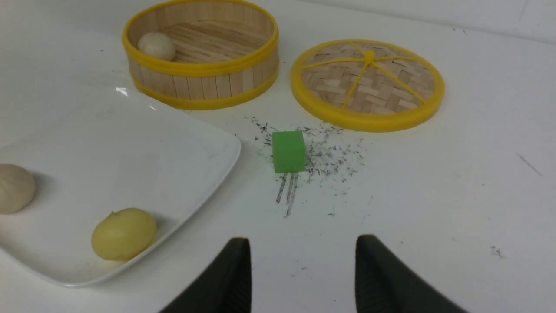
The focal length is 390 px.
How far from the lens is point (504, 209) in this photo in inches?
16.72

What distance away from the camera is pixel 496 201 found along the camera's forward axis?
43.3 centimetres

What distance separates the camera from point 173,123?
0.50 m

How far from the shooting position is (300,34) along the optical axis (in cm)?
70.5

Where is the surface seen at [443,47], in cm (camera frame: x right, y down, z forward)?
(27.1, -20.0, 68.4)

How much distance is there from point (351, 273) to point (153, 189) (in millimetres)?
223

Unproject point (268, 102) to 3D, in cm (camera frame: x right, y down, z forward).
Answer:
(-2.5, -8.5, 55.3)

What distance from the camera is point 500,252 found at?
0.39 meters

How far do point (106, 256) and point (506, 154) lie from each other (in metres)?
0.46

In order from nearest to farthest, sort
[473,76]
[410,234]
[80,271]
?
[80,271] → [410,234] → [473,76]

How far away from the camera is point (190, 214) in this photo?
38.7cm

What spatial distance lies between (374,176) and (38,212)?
1.169 feet

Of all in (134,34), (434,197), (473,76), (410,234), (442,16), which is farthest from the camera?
(442,16)

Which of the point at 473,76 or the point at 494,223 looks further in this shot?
the point at 473,76

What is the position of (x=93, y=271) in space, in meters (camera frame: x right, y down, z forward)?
(-0.171, 0.096, 0.350)

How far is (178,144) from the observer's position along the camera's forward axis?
1.560ft

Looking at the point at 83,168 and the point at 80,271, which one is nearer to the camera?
the point at 80,271

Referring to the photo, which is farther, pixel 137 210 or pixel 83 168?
pixel 83 168

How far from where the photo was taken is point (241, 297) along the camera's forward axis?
0.10 m

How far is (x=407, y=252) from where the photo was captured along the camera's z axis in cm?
38.2

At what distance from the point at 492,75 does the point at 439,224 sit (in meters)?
0.34

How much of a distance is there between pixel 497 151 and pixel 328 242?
26.2 centimetres

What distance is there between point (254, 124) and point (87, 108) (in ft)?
0.72
